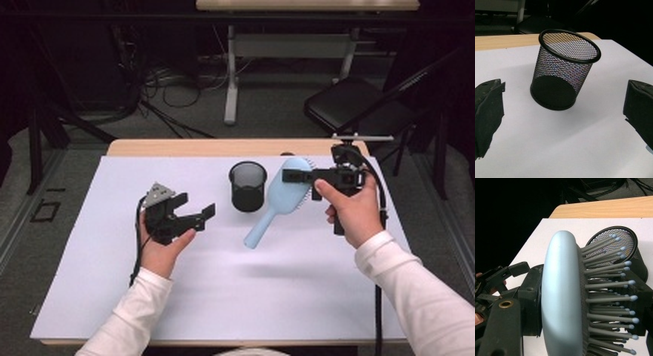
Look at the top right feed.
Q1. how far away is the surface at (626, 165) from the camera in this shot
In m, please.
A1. about 0.225 m

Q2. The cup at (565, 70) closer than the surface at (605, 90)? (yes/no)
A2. yes

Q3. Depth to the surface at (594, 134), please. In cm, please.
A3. about 24.8 cm

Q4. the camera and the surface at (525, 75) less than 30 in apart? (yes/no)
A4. yes

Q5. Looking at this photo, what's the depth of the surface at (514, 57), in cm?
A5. about 33.5 cm

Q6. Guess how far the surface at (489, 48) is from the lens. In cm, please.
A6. about 36.7 cm

